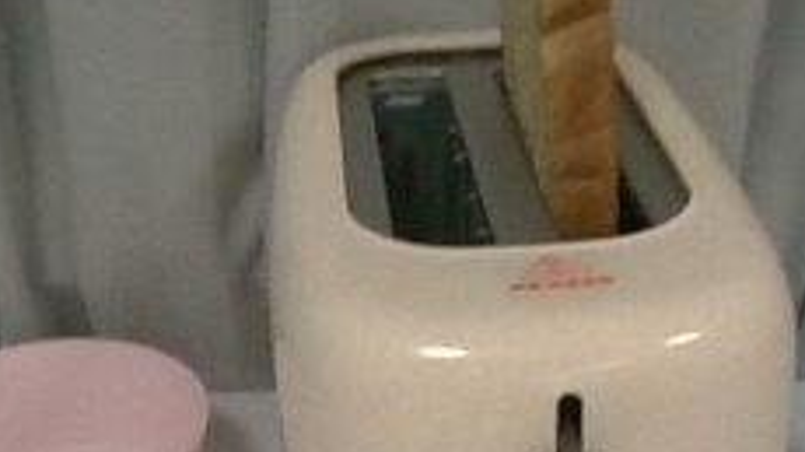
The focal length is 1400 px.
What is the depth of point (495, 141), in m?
0.41
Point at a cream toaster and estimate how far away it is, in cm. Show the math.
Pixel: (533, 429)
Edge pixels: (283, 440), (786, 406)
Apparent size = √((786 - 283)² + (440 - 406)²) = 504 px
Physical size ≈ 12.1 cm
Depth = focal length · physical size / apparent size = 1400 · 12.1 / 504 = 33.6 cm
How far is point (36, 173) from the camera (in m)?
0.52
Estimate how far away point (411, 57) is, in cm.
47.2
